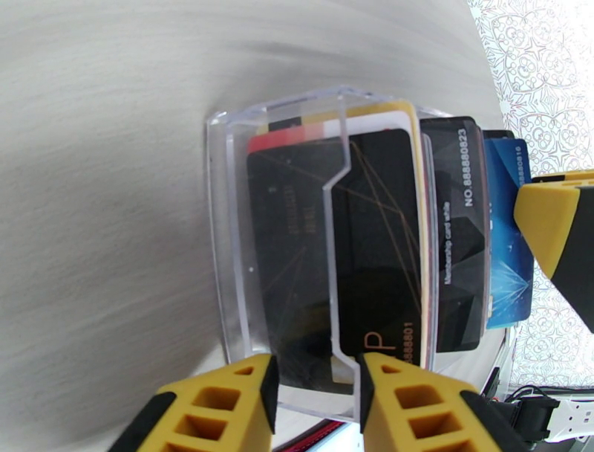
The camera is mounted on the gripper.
Question: In the picture, would the case at <287, 160> be moved right or left to get to the black card at <457, 138>?
[A] left
[B] right
Answer: [B] right

Question: Is the gripper's fingertip position short of the black card at <457, 138> after moving 5.4cm forward?
[A] No
[B] Yes
Answer: [A] No

Question: With the gripper held still, would the blue credit card at <506, 156> need to move right to line up with it?
[A] No
[B] Yes
Answer: [A] No

Question: To move away from the case at <287, 160>, should the gripper go up or down in the image?
[A] up
[B] down
Answer: [B] down

